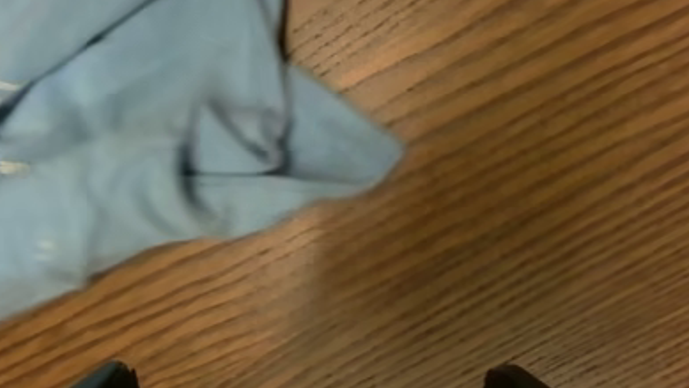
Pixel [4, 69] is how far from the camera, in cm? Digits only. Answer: 20.9
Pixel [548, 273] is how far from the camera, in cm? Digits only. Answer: 20.4
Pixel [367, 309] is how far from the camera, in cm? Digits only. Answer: 21.0
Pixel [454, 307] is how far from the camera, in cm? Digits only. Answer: 20.8
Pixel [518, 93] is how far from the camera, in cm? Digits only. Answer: 19.7
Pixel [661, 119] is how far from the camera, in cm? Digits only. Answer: 19.5
